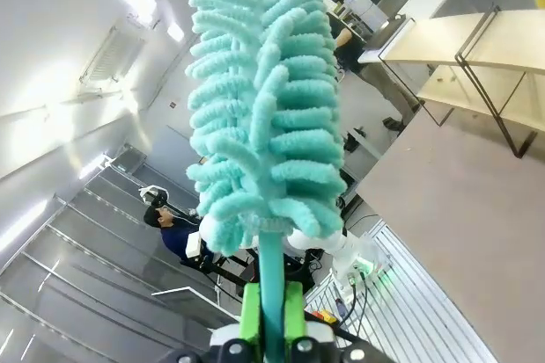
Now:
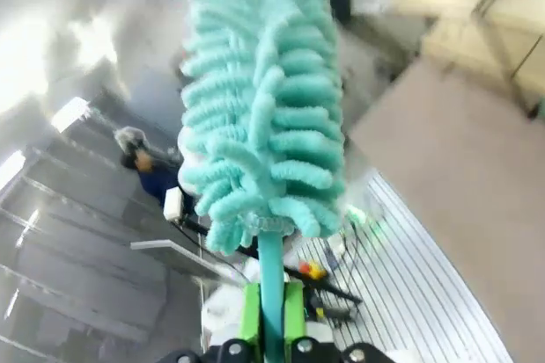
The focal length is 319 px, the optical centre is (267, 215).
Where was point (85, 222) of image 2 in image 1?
[107, 275]
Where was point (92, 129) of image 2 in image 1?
[117, 186]
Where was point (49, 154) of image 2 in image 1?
[74, 206]
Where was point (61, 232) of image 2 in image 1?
[82, 282]
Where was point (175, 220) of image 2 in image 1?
[195, 259]
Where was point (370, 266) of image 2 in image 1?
[378, 314]
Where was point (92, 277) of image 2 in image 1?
[111, 328]
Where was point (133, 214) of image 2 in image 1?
[154, 271]
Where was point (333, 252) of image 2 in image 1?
[343, 302]
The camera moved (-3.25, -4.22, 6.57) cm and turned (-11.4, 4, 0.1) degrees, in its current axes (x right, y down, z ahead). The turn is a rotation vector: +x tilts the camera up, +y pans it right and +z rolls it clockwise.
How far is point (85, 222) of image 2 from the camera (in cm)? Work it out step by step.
Same point in image 1: (107, 275)
Lens distortion: too large to triangulate
Depth by eye ≈ 344.9 cm
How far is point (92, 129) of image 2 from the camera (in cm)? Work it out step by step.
Same point in image 1: (117, 186)
Lens distortion: too large to triangulate
Depth by eye ≈ 442.6 cm
